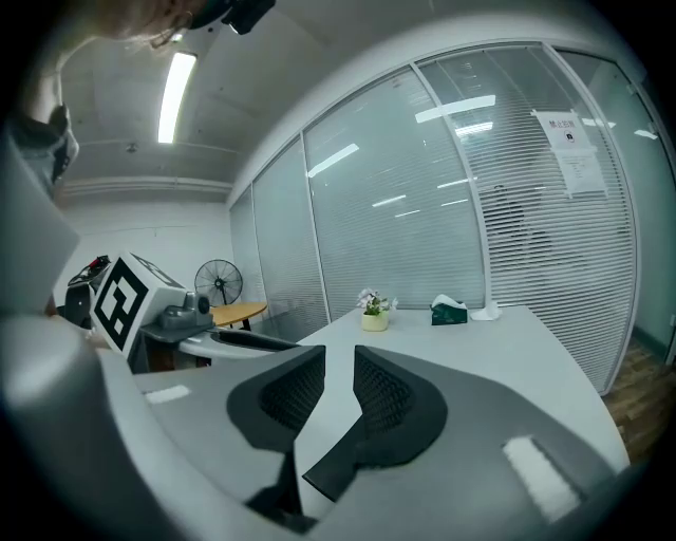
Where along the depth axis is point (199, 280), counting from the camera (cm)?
Estimated at 211.4 cm.

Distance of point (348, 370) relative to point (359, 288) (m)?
Around 0.653 m.

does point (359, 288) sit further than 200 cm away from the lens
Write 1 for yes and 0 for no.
0

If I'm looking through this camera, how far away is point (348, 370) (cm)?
Roughly 44.4 cm.

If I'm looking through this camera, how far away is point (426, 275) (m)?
Depth: 0.794 m.

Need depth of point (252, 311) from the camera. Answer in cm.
Estimated at 141.5 cm.

